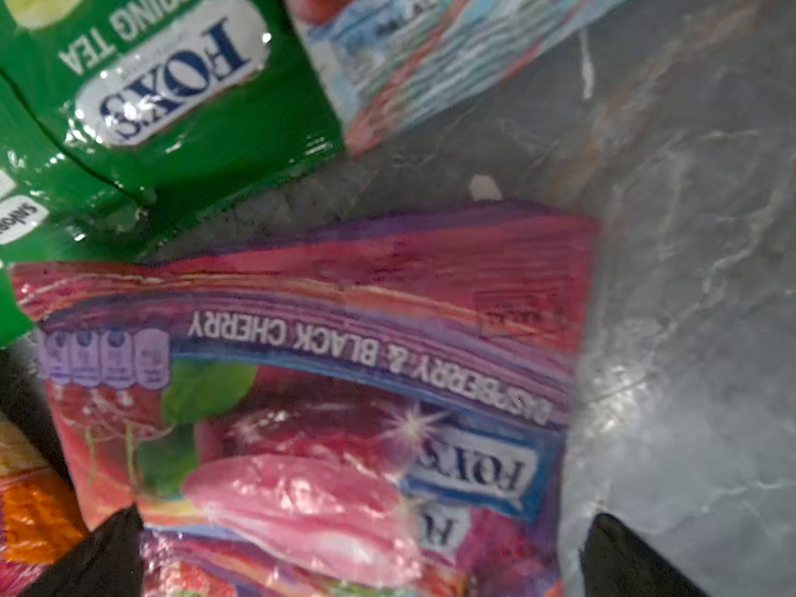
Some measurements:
How much further along its pointing direction must the tool tip go to reach the level of the green packet at <136, 44>?
Options: 8.8 centimeters | 0.9 centimeters | 1.9 centimeters | 4.1 centimeters
-> 4.1 centimeters
Which direction, up or down in its own view, must the hand go to point right at the green packet at <136, 44>?
Options: down | up
-> up
Tell me whether the green packet at <136, 44> is left or right of the end effector.
Options: right | left
-> left
